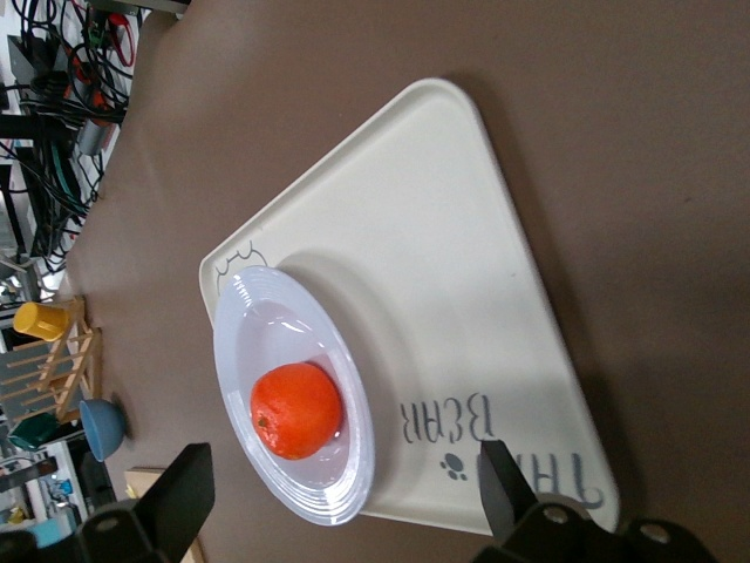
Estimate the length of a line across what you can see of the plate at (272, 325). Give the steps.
Real size ≈ 21.9 cm
Edges: (244, 270), (344, 521)
Size in the image = √((344 − 244)² + (521 − 270)²) = 270 px
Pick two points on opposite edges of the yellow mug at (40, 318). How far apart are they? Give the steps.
Real size ≈ 6.8 cm
Edges: (36, 337), (44, 305)
Size in the image = √((44 − 36)² + (337 − 305)²) = 33 px
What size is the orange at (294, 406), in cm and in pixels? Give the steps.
Real size ≈ 7.3 cm
Edges: (275, 368), (317, 451)
Size in the image = √((317 − 275)² + (451 − 368)²) = 93 px
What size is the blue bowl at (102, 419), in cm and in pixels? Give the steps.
Real size ≈ 11.5 cm
Edges: (98, 399), (111, 452)
Size in the image = √((111 − 98)² + (452 − 399)²) = 55 px
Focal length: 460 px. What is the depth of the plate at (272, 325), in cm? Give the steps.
Depth = focal length × real size / size in the image = 460 × 21.9 / 270 = 37.3 cm
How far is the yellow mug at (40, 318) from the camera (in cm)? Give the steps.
Depth = focal length × real size / size in the image = 460 × 6.8 / 33 = 94.8 cm
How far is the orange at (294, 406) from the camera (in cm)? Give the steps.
Depth = focal length × real size / size in the image = 460 × 7.3 / 93 = 36.1 cm
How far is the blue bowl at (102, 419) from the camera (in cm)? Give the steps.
Depth = focal length × real size / size in the image = 460 × 11.5 / 55 = 96.2 cm
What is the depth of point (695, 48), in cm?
17.3
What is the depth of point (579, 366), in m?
0.231
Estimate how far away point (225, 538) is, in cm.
65.8
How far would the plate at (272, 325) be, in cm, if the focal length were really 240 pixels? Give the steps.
Depth = focal length × real size / size in the image = 240 × 21.9 / 270 = 19.5 cm
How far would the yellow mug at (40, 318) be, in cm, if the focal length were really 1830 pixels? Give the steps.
Depth = focal length × real size / size in the image = 1830 × 6.8 / 33 = 377.1 cm
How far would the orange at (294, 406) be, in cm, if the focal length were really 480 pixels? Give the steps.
Depth = focal length × real size / size in the image = 480 × 7.3 / 93 = 37.7 cm
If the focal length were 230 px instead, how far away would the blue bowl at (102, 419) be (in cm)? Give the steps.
Depth = focal length × real size / size in the image = 230 × 11.5 / 55 = 48.1 cm
